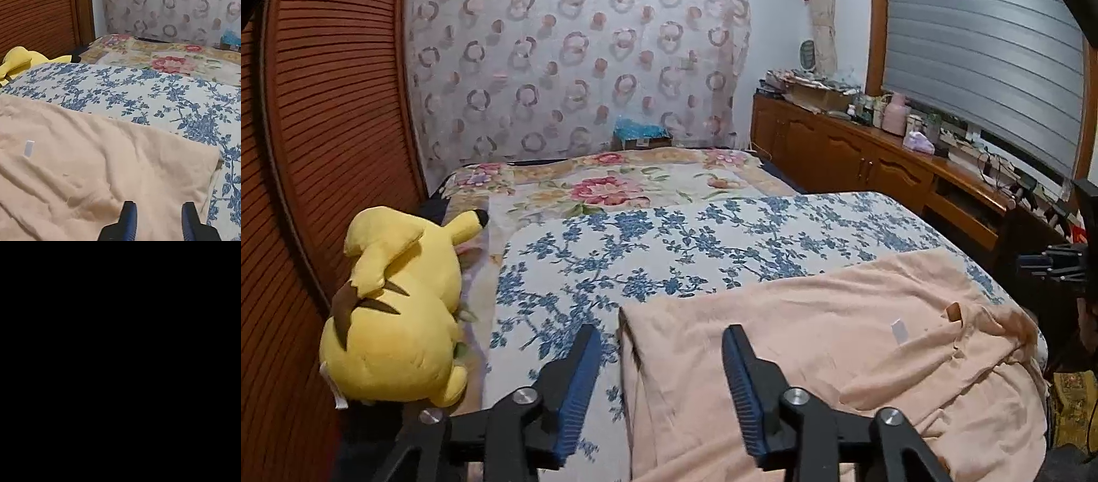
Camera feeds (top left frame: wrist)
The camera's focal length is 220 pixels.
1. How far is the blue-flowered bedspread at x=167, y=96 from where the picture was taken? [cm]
31.3 centimetres from the camera.
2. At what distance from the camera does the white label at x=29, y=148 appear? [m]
It's 0.248 metres away.
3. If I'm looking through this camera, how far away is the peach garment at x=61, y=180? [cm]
Maybe 19.8 centimetres.
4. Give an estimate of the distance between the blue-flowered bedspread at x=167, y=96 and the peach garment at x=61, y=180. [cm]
18.9 centimetres
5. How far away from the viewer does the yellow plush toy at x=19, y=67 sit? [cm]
About 85.8 centimetres from the camera.
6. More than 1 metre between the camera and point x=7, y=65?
no
